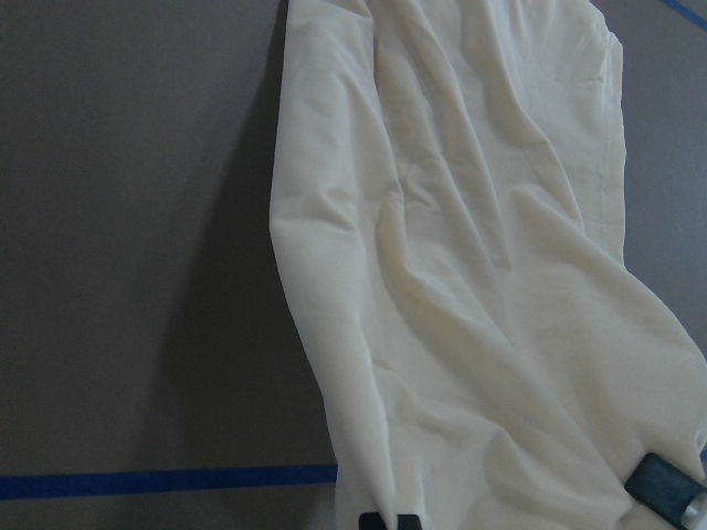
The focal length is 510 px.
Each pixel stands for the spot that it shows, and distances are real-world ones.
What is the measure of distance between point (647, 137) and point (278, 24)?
1.063 feet

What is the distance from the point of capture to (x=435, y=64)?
300mm

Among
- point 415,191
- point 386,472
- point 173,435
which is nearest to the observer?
point 386,472

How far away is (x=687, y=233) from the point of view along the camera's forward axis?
45.1cm

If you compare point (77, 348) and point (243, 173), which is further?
point (243, 173)

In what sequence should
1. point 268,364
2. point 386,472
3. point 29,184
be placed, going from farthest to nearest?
point 268,364, point 29,184, point 386,472

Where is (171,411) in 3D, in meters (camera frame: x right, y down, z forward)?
(-0.087, 0.068, 0.244)

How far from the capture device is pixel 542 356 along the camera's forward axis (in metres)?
0.30

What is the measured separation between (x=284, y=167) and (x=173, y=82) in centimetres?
7.9

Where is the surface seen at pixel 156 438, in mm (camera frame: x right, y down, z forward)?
(-93, 80, 241)

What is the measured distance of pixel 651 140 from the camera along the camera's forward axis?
1.408 ft

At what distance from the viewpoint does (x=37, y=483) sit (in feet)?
0.69

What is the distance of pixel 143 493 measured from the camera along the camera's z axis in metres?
0.23

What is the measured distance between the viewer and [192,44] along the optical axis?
0.25 m

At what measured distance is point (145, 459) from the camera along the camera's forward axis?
23.9 cm

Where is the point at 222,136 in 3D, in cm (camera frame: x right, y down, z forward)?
(-6.6, -6.6, 25.9)

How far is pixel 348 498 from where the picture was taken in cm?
16.2

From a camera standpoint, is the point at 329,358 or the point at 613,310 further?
the point at 613,310

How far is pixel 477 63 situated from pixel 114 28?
20.6 cm

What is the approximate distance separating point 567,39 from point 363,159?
20.7 centimetres

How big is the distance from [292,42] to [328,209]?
9.6cm

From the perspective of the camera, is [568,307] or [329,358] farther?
[568,307]

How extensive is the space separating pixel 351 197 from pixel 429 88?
96mm
